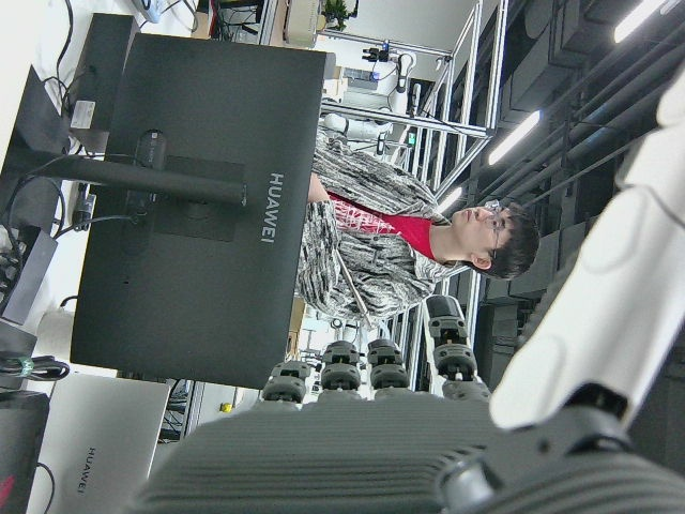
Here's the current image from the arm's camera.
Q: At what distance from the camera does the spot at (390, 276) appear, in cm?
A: Relative to the camera, the spot at (390, 276) sits at a depth of 149.6 cm.
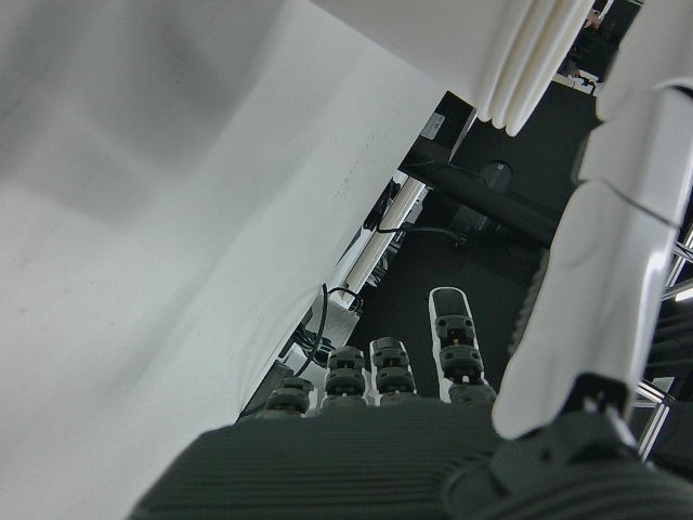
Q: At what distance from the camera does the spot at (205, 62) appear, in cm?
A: Relative to the camera, the spot at (205, 62) sits at a depth of 19.6 cm.
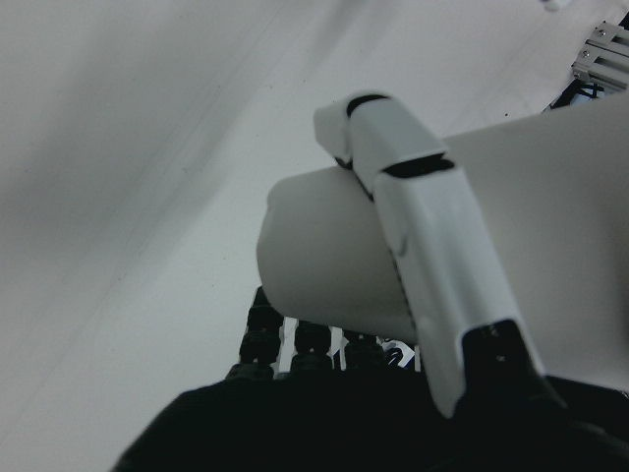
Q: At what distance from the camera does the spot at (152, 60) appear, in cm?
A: Relative to the camera, the spot at (152, 60) sits at a depth of 30.2 cm.
